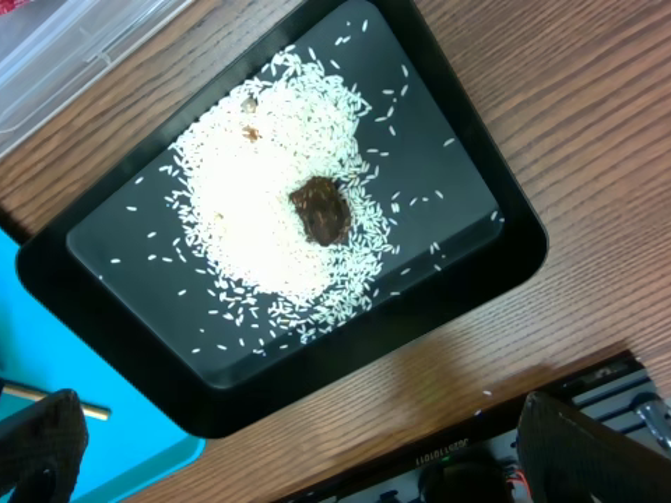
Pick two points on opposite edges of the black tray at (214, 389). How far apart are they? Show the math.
Real span ≈ 19.8 cm
Opposite edges: (193, 98), (349, 371)
Span in pixels = sqrt((349 - 193)^2 + (371 - 98)^2) = 314 px
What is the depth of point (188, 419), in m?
0.33
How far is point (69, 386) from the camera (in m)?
0.37
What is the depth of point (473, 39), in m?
0.24
